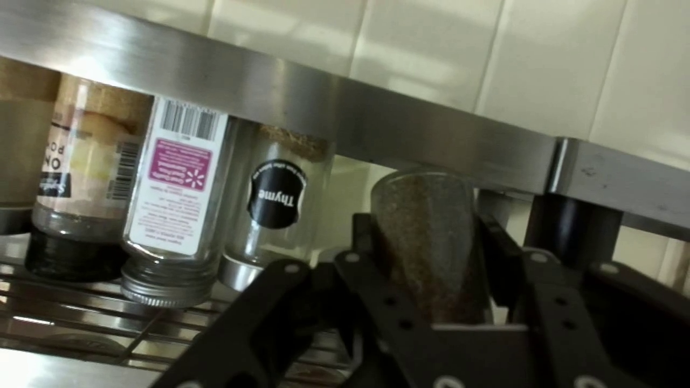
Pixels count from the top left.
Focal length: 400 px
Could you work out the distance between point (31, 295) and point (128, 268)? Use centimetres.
7 centimetres
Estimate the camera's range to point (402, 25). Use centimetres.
23 centimetres
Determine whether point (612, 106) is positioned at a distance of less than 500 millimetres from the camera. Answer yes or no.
yes
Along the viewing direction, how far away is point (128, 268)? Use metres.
0.18 metres
